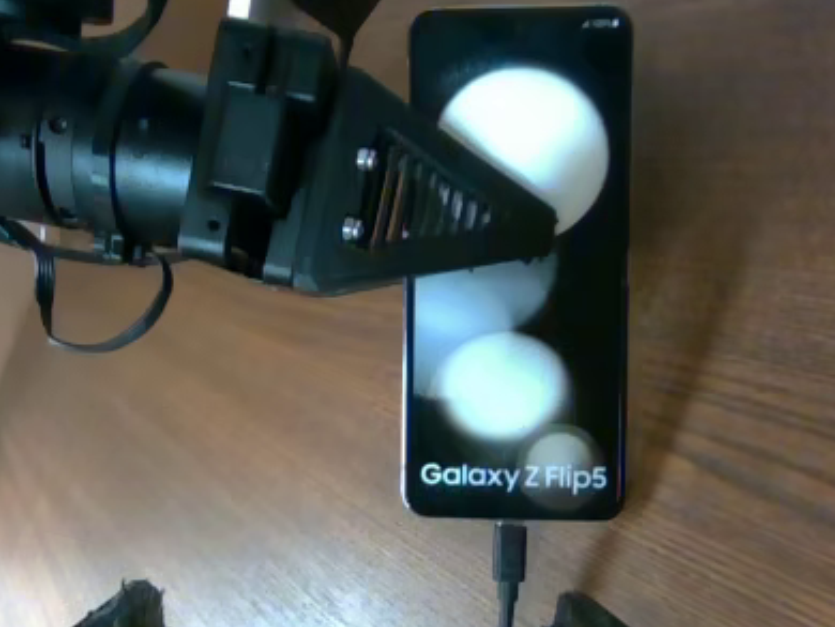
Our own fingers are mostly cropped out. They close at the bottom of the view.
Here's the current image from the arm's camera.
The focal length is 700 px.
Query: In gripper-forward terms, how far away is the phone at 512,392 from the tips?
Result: 12.8 centimetres
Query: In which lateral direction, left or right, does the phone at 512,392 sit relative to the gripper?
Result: Right
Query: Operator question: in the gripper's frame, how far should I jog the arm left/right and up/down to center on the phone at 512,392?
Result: 4.8 centimetres to the right and 2.9 centimetres down
